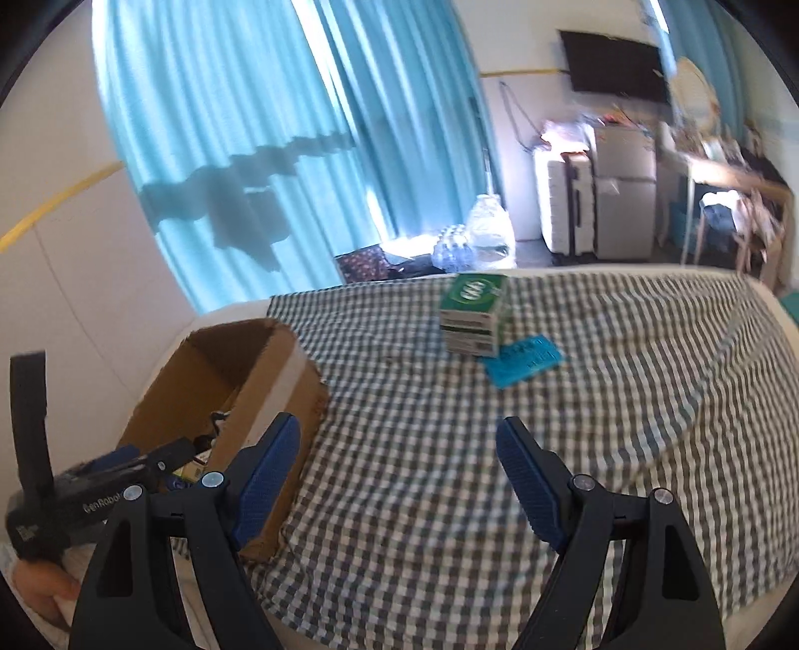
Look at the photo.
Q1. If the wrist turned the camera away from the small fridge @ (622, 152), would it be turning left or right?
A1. left

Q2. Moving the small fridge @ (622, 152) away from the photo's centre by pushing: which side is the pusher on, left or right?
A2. left

